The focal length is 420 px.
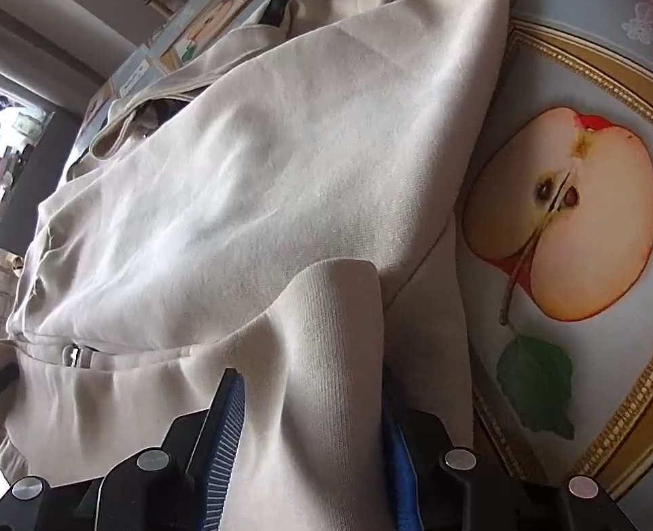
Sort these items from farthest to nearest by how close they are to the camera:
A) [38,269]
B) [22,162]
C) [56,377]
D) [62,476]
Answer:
[22,162] > [38,269] > [56,377] > [62,476]

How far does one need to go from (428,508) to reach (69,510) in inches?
2.65

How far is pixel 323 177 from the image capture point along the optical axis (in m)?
0.151

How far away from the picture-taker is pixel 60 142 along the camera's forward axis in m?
1.267

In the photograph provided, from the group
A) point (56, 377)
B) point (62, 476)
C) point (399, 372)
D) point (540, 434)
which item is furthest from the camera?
point (56, 377)

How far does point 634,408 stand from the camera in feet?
0.248

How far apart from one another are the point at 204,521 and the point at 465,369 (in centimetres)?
7.7

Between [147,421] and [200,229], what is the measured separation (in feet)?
0.297

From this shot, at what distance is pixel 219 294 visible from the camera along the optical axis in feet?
0.494

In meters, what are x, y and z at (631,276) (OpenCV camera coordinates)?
(0.078, 0.002, 0.087)

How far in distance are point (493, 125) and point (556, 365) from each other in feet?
0.267

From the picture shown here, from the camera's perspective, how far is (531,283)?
0.106 metres

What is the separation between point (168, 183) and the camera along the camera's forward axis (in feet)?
0.802

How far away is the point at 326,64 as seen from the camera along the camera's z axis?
0.178 meters

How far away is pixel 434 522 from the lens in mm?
61

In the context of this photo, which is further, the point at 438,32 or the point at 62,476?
the point at 62,476

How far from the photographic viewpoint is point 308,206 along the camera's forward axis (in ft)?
0.472

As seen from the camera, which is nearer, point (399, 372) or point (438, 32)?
point (399, 372)

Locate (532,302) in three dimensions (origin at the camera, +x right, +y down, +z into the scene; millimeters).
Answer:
(56, 10, 104)

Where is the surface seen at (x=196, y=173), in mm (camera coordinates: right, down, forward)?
(-71, -51, 221)

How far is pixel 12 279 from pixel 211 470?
2.561 m

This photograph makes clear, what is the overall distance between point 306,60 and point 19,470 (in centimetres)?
34.9

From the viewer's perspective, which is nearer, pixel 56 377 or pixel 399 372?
pixel 399 372
